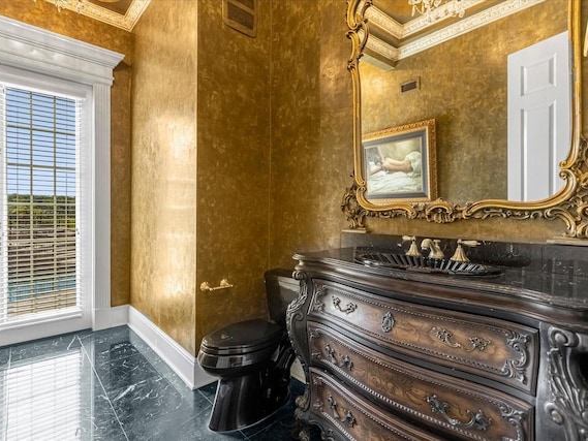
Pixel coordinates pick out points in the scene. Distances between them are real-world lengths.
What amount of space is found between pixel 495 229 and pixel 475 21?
38.4 inches

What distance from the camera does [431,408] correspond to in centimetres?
102

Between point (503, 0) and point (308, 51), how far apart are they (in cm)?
119

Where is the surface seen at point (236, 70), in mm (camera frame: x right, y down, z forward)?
(-434, -1120, 2209)

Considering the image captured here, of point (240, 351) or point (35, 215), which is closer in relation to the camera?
point (240, 351)

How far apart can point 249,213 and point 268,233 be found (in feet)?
0.81

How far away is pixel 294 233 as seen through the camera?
225 centimetres

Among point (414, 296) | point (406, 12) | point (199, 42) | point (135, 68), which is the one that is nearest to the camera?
point (414, 296)

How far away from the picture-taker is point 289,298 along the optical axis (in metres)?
1.98

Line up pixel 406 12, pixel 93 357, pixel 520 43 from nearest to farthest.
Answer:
1. pixel 520 43
2. pixel 406 12
3. pixel 93 357

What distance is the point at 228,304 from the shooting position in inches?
86.8

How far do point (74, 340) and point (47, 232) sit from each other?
3.49 ft

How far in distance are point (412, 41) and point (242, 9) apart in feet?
4.47

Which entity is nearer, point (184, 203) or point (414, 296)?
point (414, 296)

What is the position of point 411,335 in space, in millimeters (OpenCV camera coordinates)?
(419, 409, 1063)

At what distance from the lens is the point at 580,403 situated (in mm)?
742

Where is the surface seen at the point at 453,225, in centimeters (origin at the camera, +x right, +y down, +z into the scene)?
(78, 3, 148)

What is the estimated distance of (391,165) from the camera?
1.70 meters

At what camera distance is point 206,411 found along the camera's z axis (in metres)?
1.84

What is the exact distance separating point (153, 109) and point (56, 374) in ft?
7.48

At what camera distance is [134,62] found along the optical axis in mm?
3161

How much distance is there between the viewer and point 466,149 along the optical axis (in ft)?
4.68

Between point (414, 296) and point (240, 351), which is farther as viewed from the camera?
point (240, 351)
